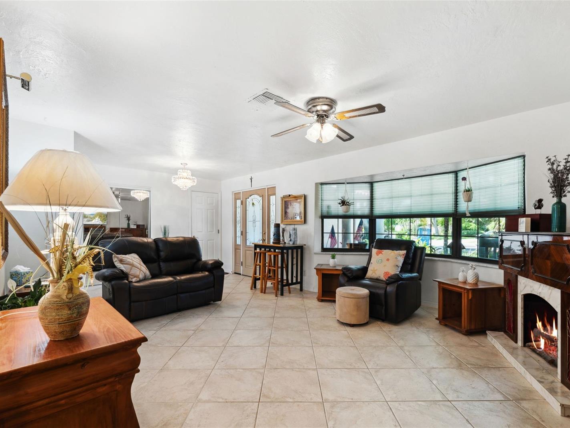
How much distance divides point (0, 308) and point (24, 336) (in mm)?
1023

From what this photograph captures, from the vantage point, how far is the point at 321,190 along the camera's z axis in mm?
5310

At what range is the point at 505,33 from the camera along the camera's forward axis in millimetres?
1718

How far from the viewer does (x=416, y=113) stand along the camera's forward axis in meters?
2.98

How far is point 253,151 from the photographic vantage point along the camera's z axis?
184 inches

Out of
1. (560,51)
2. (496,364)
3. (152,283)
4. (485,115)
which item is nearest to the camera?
(560,51)

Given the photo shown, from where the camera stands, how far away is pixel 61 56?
2.05m

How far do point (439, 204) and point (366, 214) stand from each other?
1.24 meters

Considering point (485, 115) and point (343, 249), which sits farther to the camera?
point (343, 249)

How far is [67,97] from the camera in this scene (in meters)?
2.70

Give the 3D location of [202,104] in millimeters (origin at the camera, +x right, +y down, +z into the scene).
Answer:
(-818, -1092, 2833)

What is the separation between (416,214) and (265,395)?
355 cm

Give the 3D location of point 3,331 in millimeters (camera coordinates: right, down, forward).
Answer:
(-1234, 517, 1280)

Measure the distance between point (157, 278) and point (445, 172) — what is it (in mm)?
4434

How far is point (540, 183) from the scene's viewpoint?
2.82m

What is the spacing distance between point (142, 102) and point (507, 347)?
4251mm

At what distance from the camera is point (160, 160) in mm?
5358

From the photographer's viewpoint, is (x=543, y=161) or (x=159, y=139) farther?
(x=159, y=139)

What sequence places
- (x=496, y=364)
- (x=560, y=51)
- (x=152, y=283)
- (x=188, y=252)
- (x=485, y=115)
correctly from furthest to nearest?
(x=188, y=252) > (x=152, y=283) > (x=485, y=115) > (x=496, y=364) > (x=560, y=51)

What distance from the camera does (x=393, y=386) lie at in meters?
2.13

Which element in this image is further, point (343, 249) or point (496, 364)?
point (343, 249)

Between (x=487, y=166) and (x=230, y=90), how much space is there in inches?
131

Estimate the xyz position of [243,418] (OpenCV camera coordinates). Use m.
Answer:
(-0.26, 1.31, 1.81)
